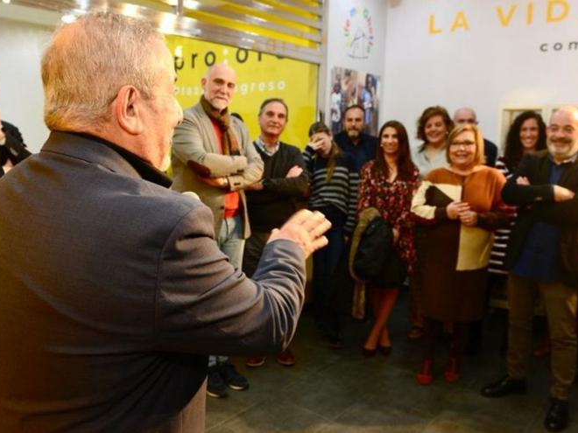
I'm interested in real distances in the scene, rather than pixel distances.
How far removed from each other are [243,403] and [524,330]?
1625mm

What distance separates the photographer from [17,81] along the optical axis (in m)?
5.10

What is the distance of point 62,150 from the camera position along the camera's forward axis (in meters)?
0.90

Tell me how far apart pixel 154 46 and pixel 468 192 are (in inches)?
99.1

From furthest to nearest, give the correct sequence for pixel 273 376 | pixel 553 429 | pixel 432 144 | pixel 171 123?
pixel 432 144 → pixel 273 376 → pixel 553 429 → pixel 171 123

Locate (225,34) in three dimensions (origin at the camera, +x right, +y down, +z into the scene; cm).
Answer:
(-44, -126, 364)

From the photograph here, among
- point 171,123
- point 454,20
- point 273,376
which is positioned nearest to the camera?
point 171,123

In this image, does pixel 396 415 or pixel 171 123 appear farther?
pixel 396 415

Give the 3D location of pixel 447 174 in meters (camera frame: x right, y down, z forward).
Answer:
(0.94, -0.25, 3.19)

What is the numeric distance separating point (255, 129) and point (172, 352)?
3900 millimetres

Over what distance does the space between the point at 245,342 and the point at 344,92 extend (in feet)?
13.7

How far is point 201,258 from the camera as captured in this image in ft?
2.81

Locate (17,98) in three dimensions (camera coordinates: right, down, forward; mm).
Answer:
(-2664, -1162, 5125)

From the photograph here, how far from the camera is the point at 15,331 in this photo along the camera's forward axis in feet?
2.81

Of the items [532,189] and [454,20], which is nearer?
[532,189]

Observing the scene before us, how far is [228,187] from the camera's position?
2.93 m

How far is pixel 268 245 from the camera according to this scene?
1.12 m

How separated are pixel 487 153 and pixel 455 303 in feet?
4.99

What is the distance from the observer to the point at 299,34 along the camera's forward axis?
14.2 ft

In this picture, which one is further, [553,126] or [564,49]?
[564,49]

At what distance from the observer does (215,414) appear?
282 cm

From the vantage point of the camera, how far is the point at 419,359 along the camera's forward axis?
11.9ft

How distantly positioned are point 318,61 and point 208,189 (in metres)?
2.13
